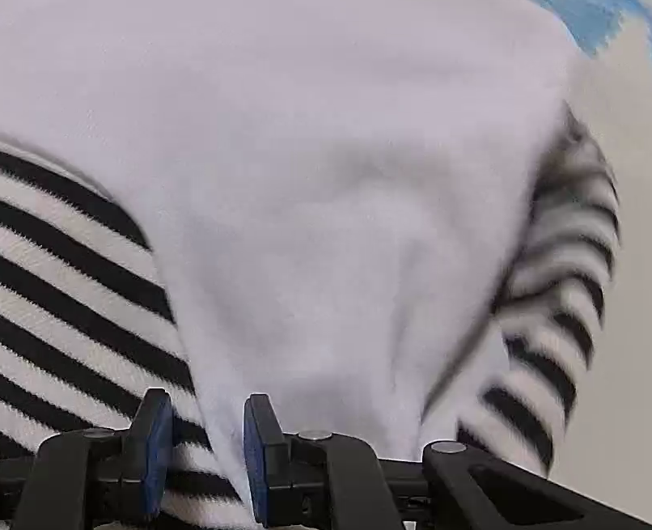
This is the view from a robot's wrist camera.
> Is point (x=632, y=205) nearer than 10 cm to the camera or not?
no
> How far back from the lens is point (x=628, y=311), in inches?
Close to 8.8 in.
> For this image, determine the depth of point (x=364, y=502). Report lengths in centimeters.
Point (x=364, y=502) sits about 7.6 cm away.
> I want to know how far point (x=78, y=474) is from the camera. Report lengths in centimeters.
7.6 cm, roughly.
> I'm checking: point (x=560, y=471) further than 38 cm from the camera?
no
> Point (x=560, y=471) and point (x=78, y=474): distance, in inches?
It comes to 6.6 in.
